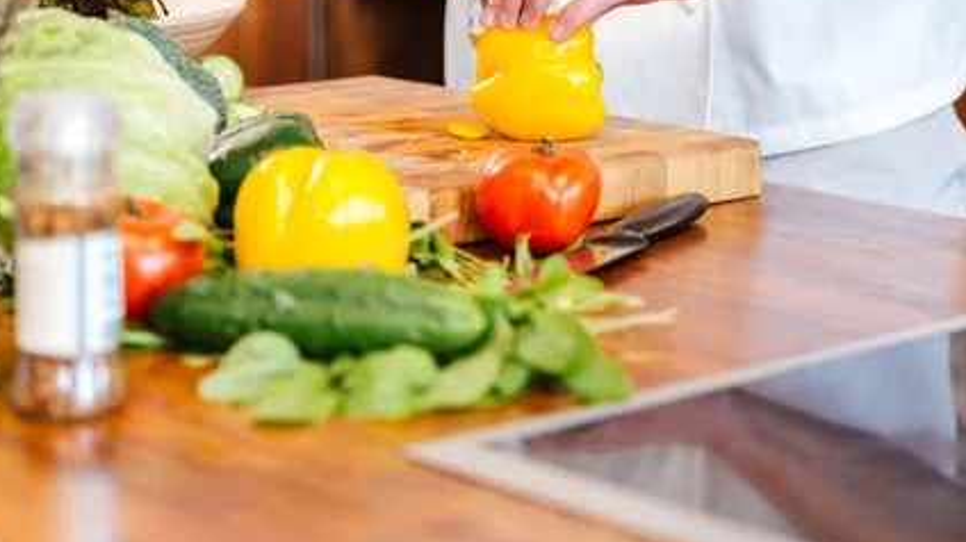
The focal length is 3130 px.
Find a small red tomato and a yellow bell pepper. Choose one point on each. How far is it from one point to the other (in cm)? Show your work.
Small red tomato: pixel (538, 194), depth ≈ 183.8 cm
Yellow bell pepper: pixel (322, 212), depth ≈ 168.5 cm
Gap across the image ≈ 11.7 cm
Depth gap = 183.8 − 168.5 = 15.3 cm
Straight-line distance = √(gap across the image² + depth gap²) = √(11.7² + 15.3²) = 19.3 cm
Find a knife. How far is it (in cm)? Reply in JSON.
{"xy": [639, 233], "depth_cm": 186.0}
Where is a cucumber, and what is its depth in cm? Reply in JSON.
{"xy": [322, 313], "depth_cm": 158.4}
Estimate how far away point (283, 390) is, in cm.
154.1
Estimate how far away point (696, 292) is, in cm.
176.5
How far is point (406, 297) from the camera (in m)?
1.581
